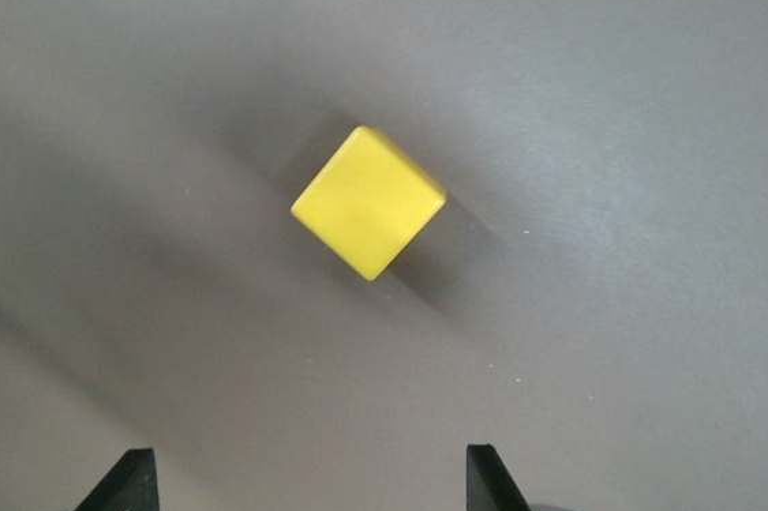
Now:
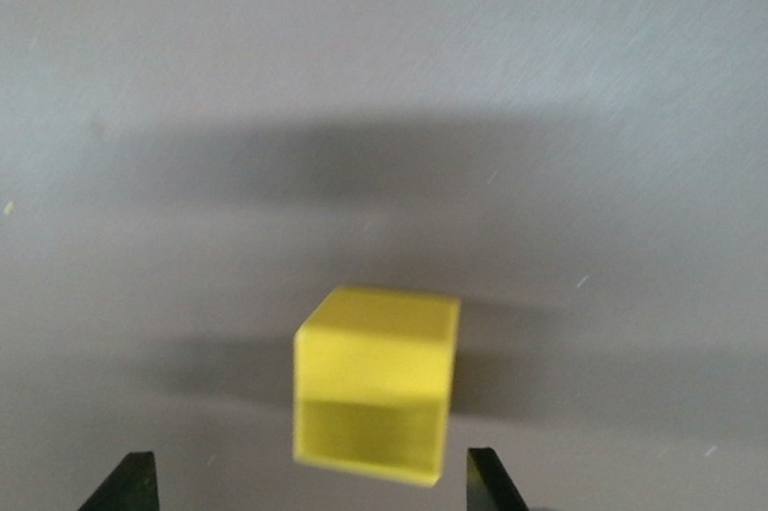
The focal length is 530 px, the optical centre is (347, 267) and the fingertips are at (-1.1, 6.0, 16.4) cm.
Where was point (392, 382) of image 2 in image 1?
[384, 204]
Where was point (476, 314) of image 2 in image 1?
[448, 210]
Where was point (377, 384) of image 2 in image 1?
[373, 201]
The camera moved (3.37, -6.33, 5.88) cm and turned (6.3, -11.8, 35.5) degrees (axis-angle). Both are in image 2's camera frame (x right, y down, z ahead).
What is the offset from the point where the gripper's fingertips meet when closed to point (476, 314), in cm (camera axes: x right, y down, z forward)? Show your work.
Same point in image 1: (448, 210)
Lens distortion: small
Without the rotation = (448, 210) rotated by (-6.3, 11.8, -35.5) degrees = (521, 180)
Disparity in y = 180 − 314 = -134 px
Pixels from centre = 180 − 267 = -87 px
Depth = (focal length × move down − pixels from centre × move ahead) / disparity = (530 × (-6.33) − (-87) × 5.88) / (-134) = (-3354.9 − (-511.56)) / (-134) = -2843.34 / (-134) = 21.2 cm
Right of the camera = (x − centre x) × depth / focal length = (476 − 347) × 21.2 / 530 = 5.2 cm
Down from the camera = (y − centre y) × depth / focal length = (314 − 267) × 21.2 / 530 = 1.9 cm
From the fingertips = (right, down, depth) − fingertips = (5.2, 1.9, 21.2) − (-1.1, 6.0, 16.4) = (6.3, -4.1, 4.8) cm
Between the fingers? no
